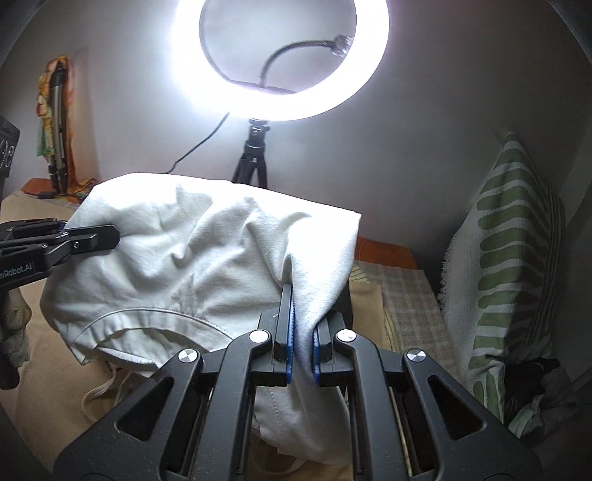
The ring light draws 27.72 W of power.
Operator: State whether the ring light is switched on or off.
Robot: The ring light is switched on.
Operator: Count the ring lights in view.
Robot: There is one ring light in view.
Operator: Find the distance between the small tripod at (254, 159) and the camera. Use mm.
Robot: 320
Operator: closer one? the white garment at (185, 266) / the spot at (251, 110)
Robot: white garment at (185, 266)
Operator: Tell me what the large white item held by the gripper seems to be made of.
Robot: It seems to be made of soft fabric.
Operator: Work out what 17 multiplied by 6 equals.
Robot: 17 multiplied by 6 equals 102.
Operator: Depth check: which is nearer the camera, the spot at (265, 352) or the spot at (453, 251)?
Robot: spot at (265, 352)
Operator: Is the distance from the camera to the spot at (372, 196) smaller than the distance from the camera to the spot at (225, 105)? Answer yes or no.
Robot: No
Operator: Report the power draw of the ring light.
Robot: The ring light draws 27.72 W.
